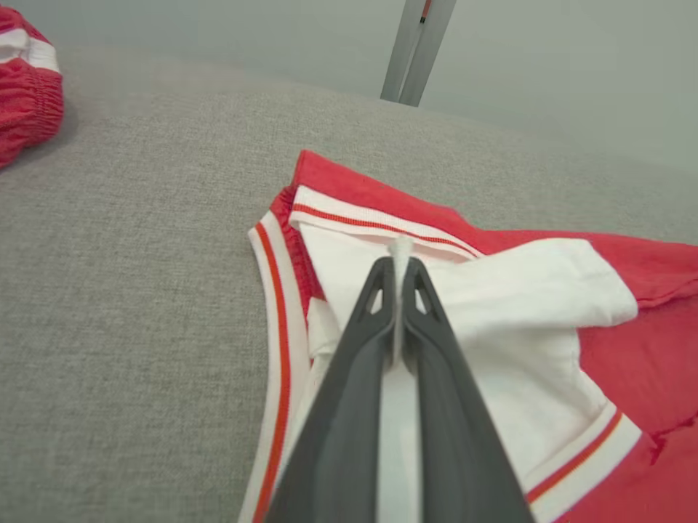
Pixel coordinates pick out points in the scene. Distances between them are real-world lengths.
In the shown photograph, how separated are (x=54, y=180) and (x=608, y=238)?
322 millimetres

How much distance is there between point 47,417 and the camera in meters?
0.120

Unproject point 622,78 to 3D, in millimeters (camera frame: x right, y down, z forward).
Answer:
(537, -360, 619)

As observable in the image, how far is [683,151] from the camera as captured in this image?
757mm

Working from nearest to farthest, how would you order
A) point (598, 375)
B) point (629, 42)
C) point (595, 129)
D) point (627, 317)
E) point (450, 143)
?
point (627, 317) → point (598, 375) → point (450, 143) → point (629, 42) → point (595, 129)

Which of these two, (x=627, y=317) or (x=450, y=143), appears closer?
(x=627, y=317)

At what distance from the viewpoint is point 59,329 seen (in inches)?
5.42

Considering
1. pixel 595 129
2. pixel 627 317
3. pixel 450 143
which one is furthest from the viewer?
pixel 595 129

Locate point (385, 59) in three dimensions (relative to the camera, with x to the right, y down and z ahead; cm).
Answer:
(6.3, -34.8, 58.9)

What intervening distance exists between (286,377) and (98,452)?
6.2 cm

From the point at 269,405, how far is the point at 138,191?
5.12 inches

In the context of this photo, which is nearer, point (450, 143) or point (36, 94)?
point (36, 94)

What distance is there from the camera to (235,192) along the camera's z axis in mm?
200

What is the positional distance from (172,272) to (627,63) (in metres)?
0.839

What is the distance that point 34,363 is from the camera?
5.08 inches

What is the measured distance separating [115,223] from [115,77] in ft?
0.514

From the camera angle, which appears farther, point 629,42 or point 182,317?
point 629,42

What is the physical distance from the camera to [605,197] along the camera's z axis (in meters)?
0.297

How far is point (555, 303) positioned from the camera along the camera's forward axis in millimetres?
134

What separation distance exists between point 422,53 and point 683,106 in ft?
1.981

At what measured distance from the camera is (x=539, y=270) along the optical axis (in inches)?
5.57

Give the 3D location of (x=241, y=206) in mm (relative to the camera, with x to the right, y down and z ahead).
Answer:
(-57, -30, 194)

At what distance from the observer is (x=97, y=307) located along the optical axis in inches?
5.71
